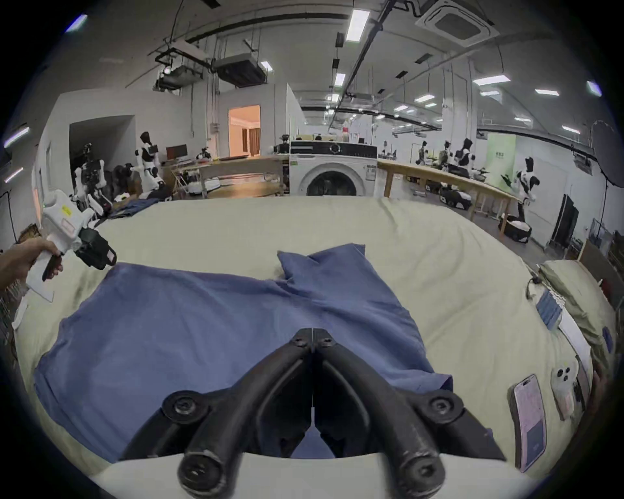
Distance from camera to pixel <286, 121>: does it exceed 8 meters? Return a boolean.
false

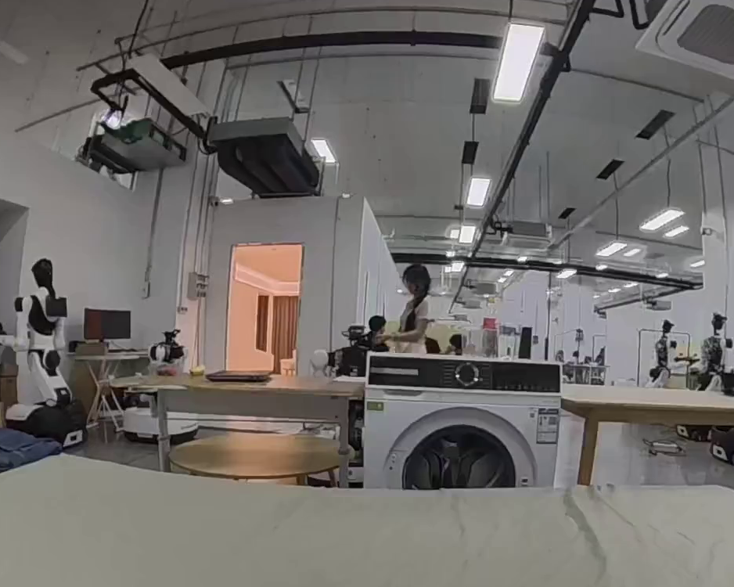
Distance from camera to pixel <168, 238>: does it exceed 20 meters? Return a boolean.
false

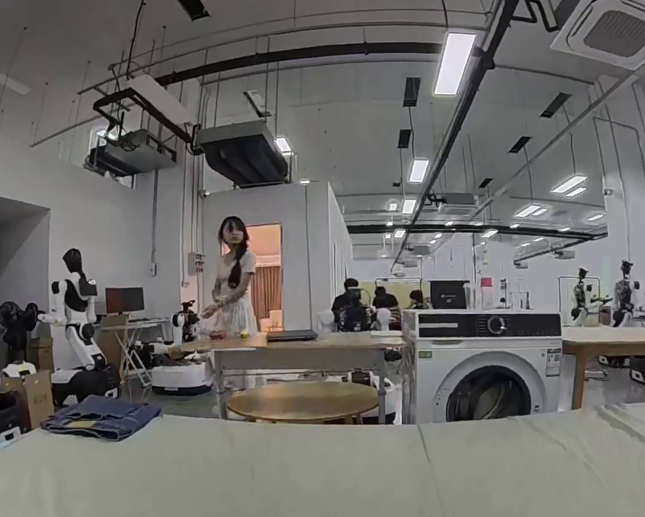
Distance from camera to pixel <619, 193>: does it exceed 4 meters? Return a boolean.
true

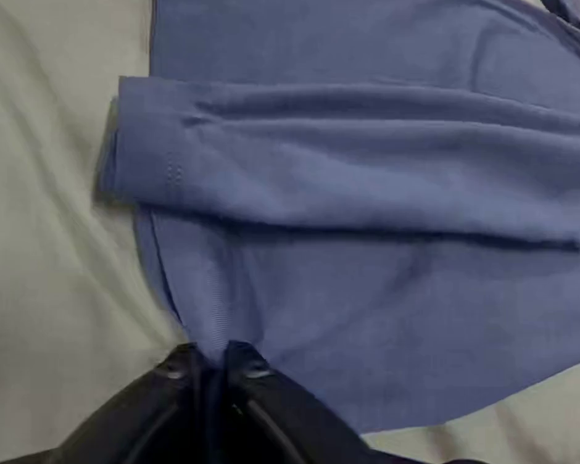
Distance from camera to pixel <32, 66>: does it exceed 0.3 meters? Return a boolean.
false

